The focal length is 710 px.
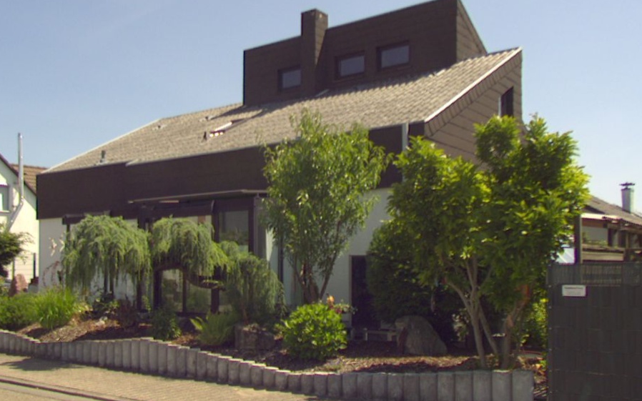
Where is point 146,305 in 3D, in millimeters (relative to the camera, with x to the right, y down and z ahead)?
(-3636, 2117, 14459)

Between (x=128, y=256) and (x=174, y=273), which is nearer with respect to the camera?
(x=128, y=256)

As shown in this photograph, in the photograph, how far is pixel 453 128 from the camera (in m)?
14.5

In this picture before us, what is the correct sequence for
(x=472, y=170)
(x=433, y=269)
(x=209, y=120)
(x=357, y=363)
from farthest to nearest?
1. (x=209, y=120)
2. (x=433, y=269)
3. (x=357, y=363)
4. (x=472, y=170)

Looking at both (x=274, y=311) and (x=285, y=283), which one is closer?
(x=274, y=311)

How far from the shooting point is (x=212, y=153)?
16.2 metres

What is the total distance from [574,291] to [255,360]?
4.60m

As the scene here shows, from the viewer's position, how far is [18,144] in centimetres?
3078

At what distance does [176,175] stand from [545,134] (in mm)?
10323

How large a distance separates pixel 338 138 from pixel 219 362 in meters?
3.81

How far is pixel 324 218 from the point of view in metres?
10.9

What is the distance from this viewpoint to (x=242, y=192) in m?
13.1

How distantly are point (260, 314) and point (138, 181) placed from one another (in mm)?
7524

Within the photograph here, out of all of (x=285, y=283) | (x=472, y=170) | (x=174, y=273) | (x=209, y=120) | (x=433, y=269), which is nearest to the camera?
(x=472, y=170)

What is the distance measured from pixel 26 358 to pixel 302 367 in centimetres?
532

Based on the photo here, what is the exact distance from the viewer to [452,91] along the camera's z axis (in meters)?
15.4

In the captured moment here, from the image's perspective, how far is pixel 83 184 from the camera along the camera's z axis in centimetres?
1931

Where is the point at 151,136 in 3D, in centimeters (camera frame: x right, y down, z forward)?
(-537, -201, 2233)

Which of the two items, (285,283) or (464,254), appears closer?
(464,254)

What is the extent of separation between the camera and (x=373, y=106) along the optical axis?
16.5 metres

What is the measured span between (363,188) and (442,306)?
2587 mm

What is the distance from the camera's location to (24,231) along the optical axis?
31048mm

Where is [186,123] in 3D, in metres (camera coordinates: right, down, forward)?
(-4.33, -2.42, 22.83)
